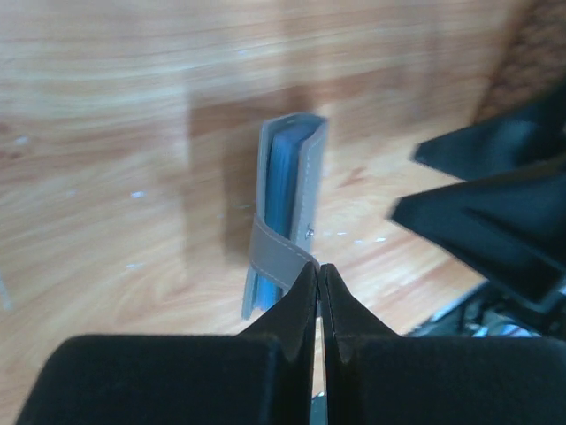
Operator: Nearer to camera: the point at (x=193, y=187), or the point at (x=505, y=50)?
Robot: the point at (x=193, y=187)
Operator: Is it the point at (x=342, y=318) or the point at (x=317, y=241) that's farther from the camera?
Robot: the point at (x=317, y=241)
Operator: Estimate the camera's range to the point at (x=275, y=310).
Robot: approx. 93 millimeters
Operator: I'd like the distance from the camera to the point at (x=429, y=266).
Robot: approx. 373 millimeters
